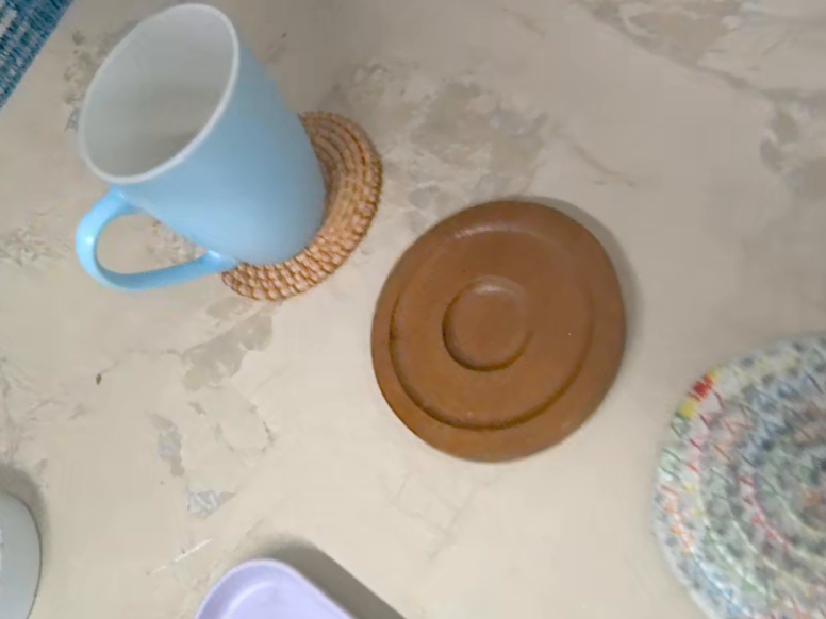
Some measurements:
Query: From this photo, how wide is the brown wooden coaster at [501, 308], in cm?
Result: 10.9 centimetres.
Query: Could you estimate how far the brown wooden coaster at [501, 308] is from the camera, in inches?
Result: 12.4 inches.
